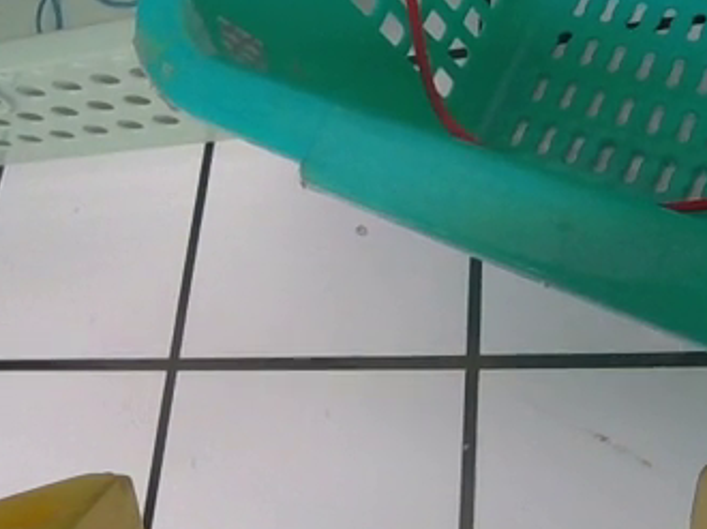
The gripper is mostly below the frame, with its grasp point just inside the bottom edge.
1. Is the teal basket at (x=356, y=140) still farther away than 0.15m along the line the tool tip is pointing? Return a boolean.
False
